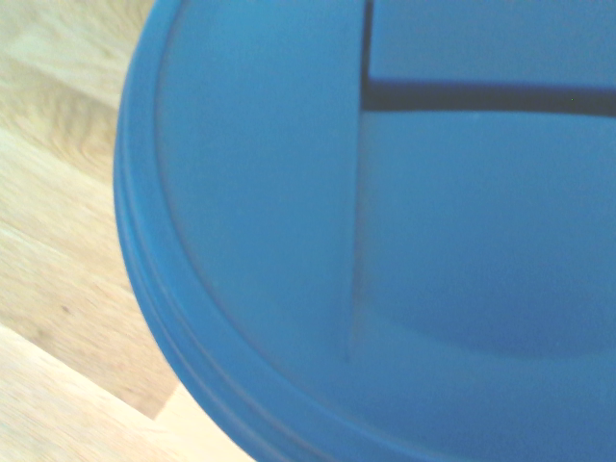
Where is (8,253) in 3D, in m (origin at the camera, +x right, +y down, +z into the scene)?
(-0.175, 0.016, 0.342)

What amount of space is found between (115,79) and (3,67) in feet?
0.256

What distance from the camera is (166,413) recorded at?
30.4 centimetres

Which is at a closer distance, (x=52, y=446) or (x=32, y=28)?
(x=52, y=446)

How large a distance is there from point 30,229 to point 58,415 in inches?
4.39

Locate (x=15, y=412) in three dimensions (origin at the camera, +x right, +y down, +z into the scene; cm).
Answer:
(-15.2, 9.7, 30.4)

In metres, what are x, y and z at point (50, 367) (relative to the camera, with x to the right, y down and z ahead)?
(-0.138, 0.076, 0.314)

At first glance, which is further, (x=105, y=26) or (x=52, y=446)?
(x=105, y=26)

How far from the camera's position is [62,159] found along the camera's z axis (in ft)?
1.209

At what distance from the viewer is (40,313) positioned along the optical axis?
0.327 metres

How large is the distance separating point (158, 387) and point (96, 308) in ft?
0.191

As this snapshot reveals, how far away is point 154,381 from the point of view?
1.019 feet

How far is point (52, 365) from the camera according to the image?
31.5cm

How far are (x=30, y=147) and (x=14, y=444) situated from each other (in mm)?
179

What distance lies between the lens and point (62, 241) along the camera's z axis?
0.345 metres

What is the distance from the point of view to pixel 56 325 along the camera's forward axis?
1.061ft

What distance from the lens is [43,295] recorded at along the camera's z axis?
1.085ft

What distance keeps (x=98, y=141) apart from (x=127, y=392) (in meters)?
0.160

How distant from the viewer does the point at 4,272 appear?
0.337 m

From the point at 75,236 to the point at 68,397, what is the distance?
0.093 m
